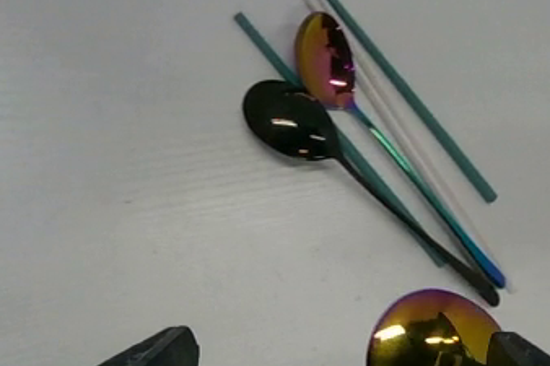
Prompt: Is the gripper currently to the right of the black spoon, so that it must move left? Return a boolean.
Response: true

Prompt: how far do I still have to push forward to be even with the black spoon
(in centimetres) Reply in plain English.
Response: Ignoring sideways offset, the black spoon is ahead of the fingertips along the tool axis by 18.7 cm.

